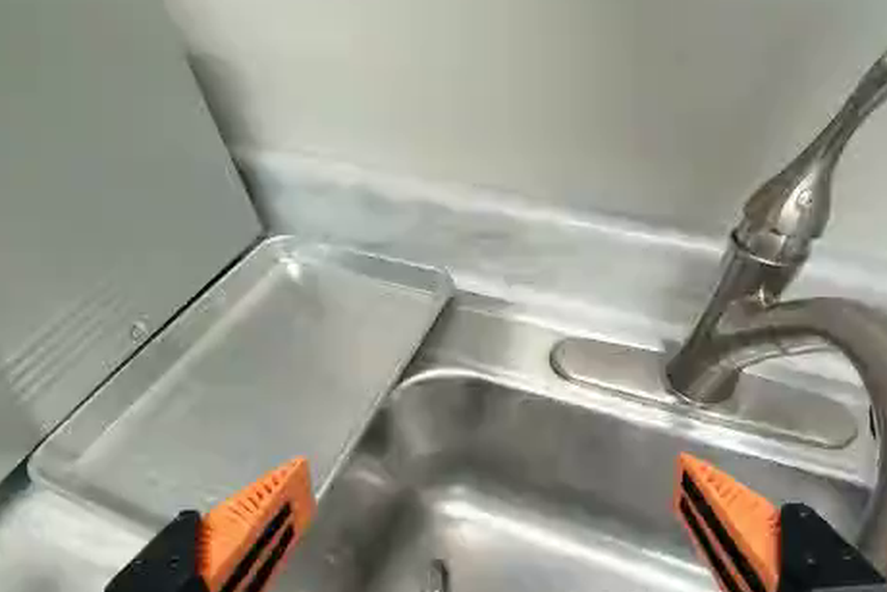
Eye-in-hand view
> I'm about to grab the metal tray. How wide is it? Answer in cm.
About 32.2 centimeters
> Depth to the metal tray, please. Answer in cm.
About 43.2 centimeters
